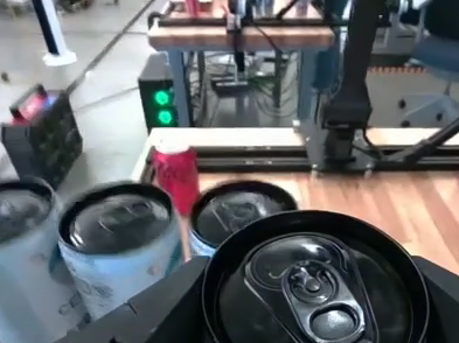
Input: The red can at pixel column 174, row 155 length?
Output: Maybe 12.6 cm.
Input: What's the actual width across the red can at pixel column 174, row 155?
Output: Around 6.6 cm across.
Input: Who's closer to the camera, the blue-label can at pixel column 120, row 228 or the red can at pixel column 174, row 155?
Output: The nearer one is the blue-label can.
